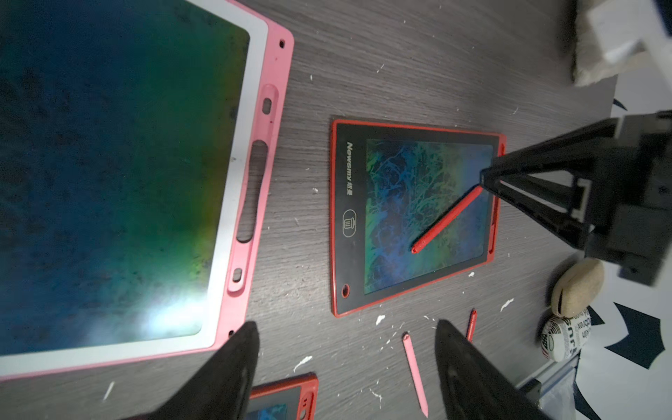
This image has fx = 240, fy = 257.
please estimate depth for the circled bin icon
(Unit: cm)

18.1 cm.

Distance of the red-framed writing tablet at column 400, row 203 from the gripper fingertips (cm)?

That's about 13.2 cm.

Lateral offset, tool tip to the circled bin icon (cm)?

About 0.8 cm to the right.

